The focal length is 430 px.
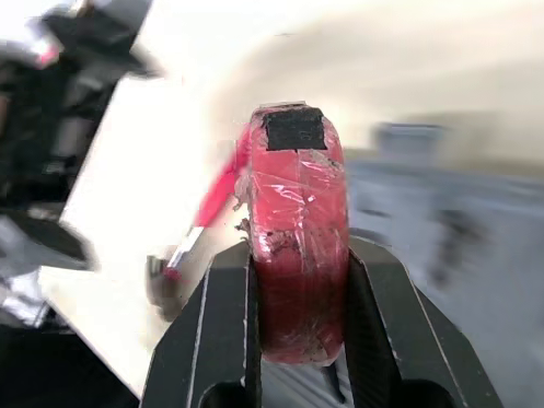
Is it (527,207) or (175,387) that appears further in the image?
(527,207)

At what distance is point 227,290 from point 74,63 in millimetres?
176

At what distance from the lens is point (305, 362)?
0.285 feet

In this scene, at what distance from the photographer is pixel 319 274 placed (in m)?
0.08

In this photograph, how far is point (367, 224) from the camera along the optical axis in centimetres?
23.0

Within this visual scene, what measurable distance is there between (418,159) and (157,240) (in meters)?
0.27

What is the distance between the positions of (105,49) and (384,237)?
0.15 meters

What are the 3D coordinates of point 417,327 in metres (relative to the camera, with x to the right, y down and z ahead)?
(0.022, 0.019, 0.064)

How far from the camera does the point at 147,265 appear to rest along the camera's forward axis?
386 mm

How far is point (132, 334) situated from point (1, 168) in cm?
23.0

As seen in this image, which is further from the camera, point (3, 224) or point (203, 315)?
point (3, 224)

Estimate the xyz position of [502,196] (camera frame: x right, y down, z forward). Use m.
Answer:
(0.099, -0.003, 0.187)

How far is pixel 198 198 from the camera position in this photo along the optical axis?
1.225ft

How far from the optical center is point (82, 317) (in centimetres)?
47.2

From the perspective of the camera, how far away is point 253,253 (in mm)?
80

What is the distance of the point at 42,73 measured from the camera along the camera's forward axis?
19.8 cm

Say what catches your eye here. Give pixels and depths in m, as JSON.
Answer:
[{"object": "red tape roll", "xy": [292, 200], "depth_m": 0.080}]

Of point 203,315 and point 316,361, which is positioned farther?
point 316,361
